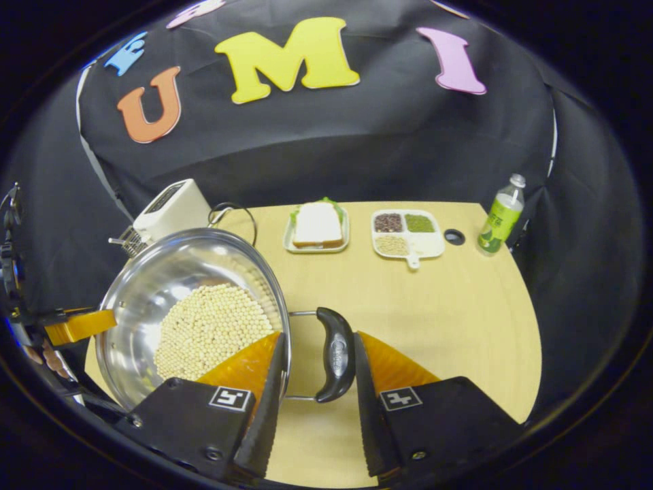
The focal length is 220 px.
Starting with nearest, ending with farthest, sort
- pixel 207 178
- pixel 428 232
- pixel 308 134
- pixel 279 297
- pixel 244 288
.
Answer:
pixel 279 297 → pixel 244 288 → pixel 428 232 → pixel 308 134 → pixel 207 178

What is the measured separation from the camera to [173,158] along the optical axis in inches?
22.40

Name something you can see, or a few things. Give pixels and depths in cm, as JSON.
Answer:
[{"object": "pot", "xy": [152, 286], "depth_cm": 21.9}, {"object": "compartment tray", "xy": [407, 235], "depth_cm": 47.1}, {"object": "green bottle", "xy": [502, 214], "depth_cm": 32.1}, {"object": "sandwich plate", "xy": [317, 228], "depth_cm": 49.1}]

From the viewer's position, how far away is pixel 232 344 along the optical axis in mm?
191

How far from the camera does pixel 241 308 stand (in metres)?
0.22

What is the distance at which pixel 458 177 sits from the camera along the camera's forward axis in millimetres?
623

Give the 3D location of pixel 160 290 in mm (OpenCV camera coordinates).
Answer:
(-221, 67, 225)

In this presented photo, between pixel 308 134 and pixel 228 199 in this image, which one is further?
pixel 228 199

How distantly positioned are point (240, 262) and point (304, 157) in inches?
20.50

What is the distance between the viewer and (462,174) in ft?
2.01

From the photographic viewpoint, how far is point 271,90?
1.489 ft

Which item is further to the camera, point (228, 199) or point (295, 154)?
point (228, 199)

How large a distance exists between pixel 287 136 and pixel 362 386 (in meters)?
0.67

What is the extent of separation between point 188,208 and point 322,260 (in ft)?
1.33

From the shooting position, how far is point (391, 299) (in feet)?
1.23

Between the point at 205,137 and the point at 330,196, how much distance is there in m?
0.49

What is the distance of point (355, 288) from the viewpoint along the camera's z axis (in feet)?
1.33

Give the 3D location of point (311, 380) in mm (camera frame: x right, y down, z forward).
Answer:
(-20, 236, 279)
